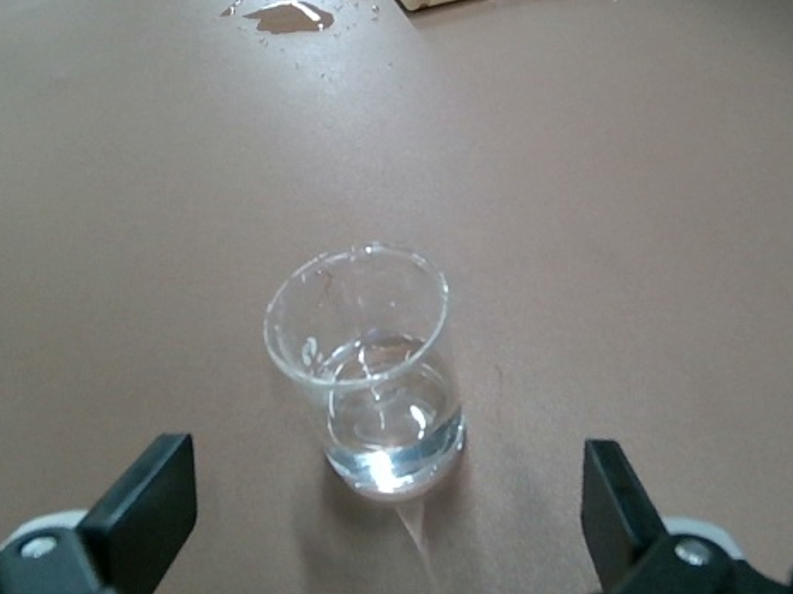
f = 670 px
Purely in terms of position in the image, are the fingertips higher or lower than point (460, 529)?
Higher.
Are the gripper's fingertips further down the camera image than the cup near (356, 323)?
Yes.
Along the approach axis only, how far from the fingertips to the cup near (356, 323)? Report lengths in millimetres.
About 62 millimetres.
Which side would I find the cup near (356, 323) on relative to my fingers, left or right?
Left.
